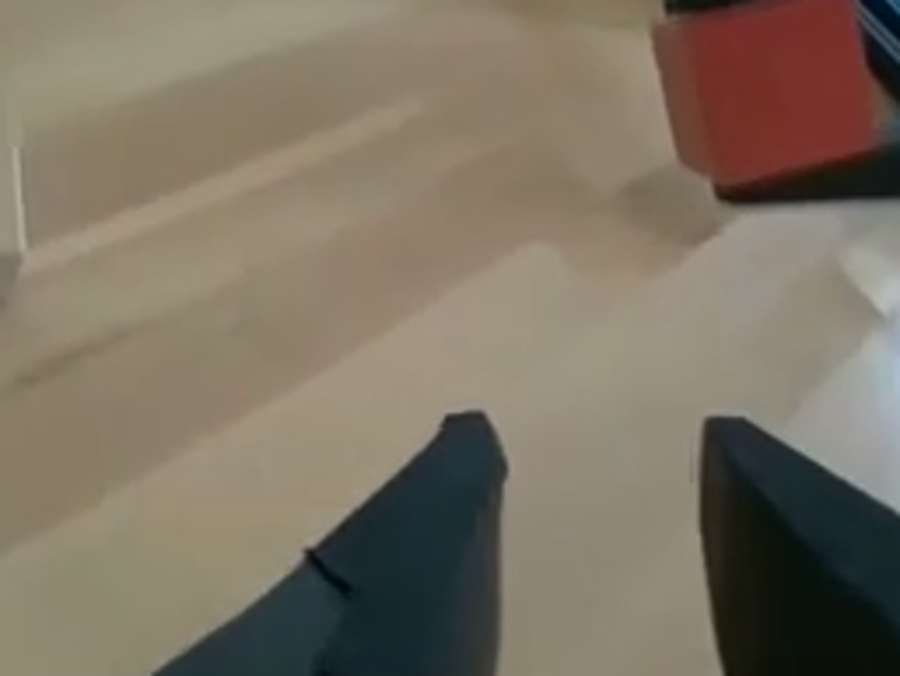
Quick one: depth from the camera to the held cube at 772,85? It's roughly 7.8 inches from the lens.
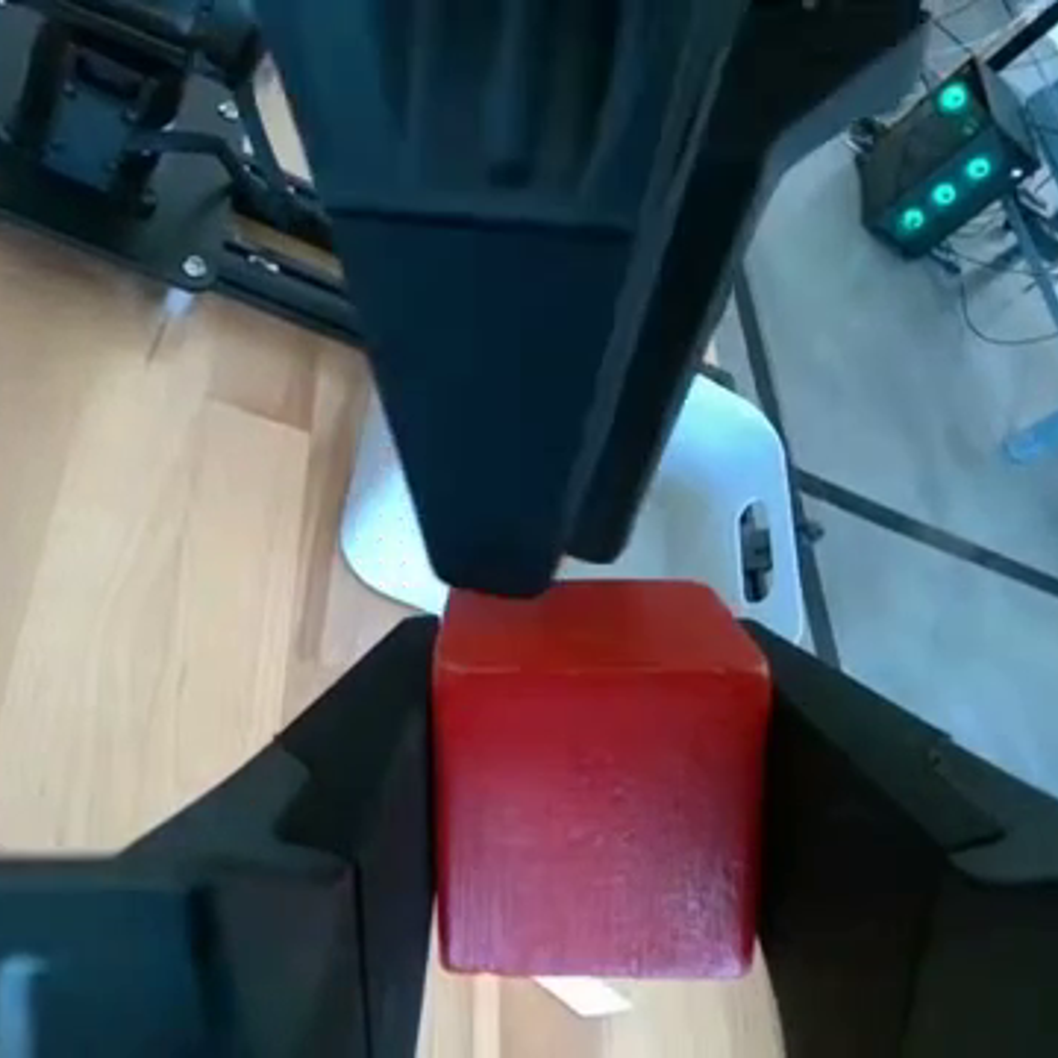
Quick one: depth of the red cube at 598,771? It's roughly 3.4 inches from the lens.
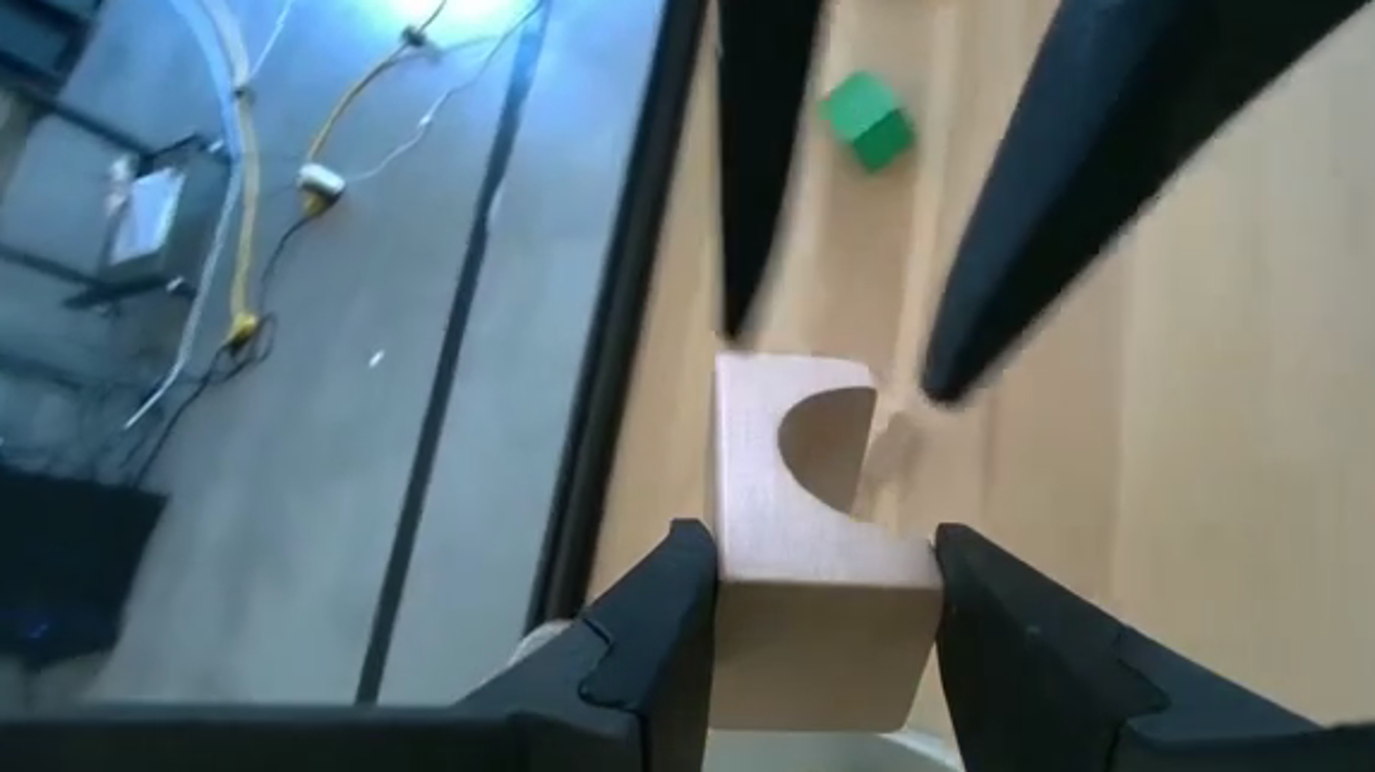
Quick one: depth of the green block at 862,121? It's roughly 14.7 inches from the lens.
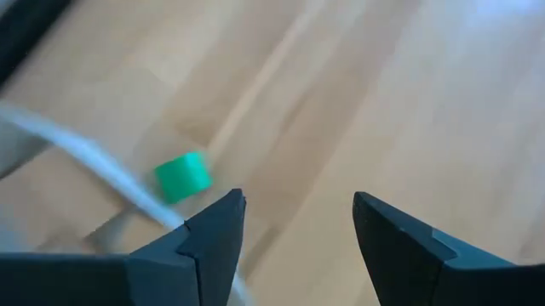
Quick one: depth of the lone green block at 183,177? It's roughly 8.4 inches from the lens.
